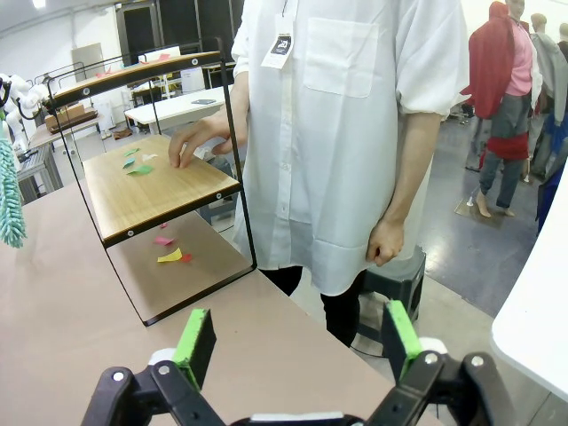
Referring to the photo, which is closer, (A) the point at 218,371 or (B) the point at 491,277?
(A) the point at 218,371

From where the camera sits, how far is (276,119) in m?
0.531

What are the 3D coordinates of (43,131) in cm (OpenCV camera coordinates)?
(-193.4, -70.8, 196.9)

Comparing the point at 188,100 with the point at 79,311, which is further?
the point at 188,100

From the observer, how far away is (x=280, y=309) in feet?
1.488

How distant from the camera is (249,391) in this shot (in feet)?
1.127

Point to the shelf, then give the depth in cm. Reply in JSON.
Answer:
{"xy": [152, 186], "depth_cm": 46.3}

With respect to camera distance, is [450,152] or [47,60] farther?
[47,60]

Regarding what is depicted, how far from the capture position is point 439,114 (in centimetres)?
43.8

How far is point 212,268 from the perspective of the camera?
21.37 inches

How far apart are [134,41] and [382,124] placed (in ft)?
23.180

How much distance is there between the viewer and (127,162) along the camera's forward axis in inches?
22.51

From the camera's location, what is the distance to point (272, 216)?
0.626 metres

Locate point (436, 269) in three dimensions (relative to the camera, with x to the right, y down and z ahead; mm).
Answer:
(826, 268, 1594)

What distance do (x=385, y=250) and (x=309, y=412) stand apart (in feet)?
1.001

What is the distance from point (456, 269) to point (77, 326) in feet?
5.646

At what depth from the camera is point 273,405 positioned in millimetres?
327

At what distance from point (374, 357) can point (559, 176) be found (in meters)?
1.587
